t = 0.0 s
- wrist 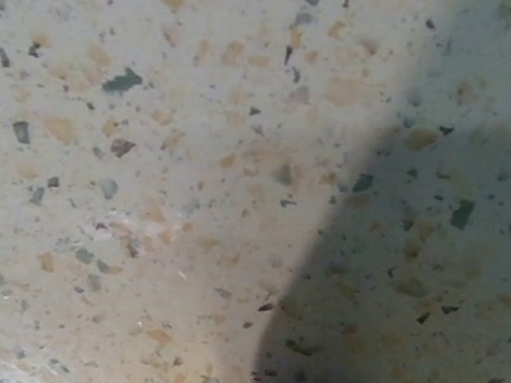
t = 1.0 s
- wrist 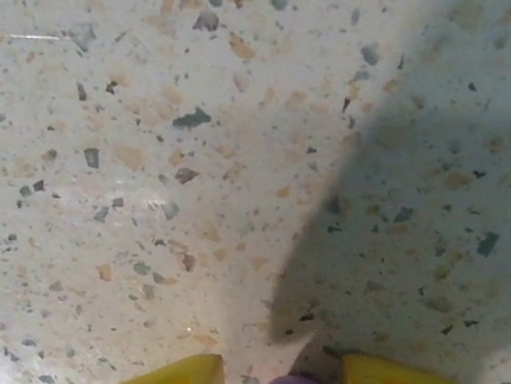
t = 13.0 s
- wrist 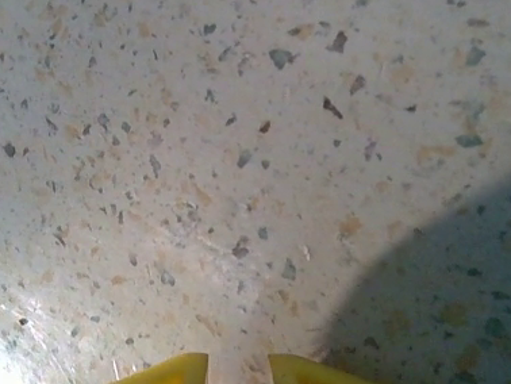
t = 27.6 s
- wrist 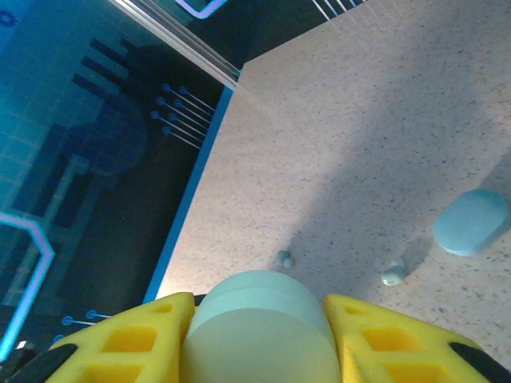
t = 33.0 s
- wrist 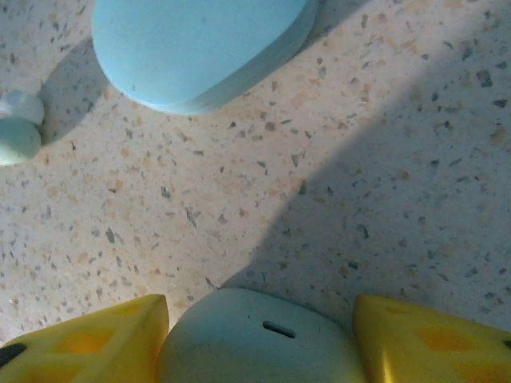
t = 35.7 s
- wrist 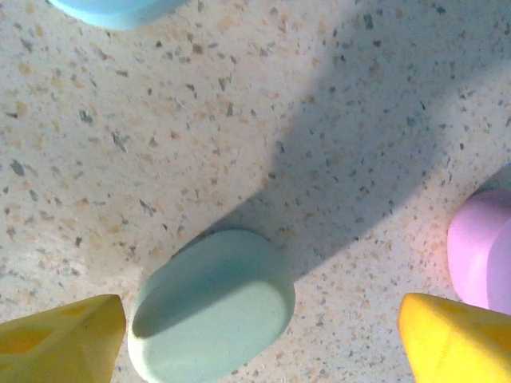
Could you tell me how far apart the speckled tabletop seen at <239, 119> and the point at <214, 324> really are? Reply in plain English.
I'd say 66 mm.

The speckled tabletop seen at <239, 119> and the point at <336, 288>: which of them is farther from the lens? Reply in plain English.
The point at <336, 288> is further away.

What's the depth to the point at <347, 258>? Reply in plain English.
132 mm from the camera.

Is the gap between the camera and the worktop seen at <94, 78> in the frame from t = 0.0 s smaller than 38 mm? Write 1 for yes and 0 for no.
0

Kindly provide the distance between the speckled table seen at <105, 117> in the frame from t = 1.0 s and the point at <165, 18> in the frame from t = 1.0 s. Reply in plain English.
Roughly 18 mm in a straight line.

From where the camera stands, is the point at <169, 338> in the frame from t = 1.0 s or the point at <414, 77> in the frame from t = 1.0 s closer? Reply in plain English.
It's the point at <414, 77> in the frame from t = 1.0 s.

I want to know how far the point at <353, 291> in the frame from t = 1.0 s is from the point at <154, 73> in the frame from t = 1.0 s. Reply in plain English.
The distance is about 46 mm.

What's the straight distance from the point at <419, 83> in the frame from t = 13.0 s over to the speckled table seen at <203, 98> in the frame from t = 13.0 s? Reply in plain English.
They're about 37 mm apart.

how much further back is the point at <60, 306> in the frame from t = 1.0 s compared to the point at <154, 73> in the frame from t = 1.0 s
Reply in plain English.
About 21 mm.

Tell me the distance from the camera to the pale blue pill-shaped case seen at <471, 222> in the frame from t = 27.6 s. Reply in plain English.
I'd estimate 251 mm.

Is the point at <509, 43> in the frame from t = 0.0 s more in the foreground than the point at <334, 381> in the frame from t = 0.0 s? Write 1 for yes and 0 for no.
1

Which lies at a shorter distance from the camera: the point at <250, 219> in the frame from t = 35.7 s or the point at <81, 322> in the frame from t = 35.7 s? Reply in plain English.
It looks like the point at <81, 322> in the frame from t = 35.7 s is nearer.

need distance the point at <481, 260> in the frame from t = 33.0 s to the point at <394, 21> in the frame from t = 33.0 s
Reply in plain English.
I get 71 mm.

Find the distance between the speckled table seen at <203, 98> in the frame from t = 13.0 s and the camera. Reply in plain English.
The depth is 95 mm.

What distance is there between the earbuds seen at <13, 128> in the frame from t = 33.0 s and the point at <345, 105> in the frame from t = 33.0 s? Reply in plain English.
Around 105 mm.

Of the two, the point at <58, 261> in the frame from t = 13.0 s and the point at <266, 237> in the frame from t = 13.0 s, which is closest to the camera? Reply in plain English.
The point at <266, 237> in the frame from t = 13.0 s is in front.

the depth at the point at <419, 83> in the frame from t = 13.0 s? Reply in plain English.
It's 78 mm away.

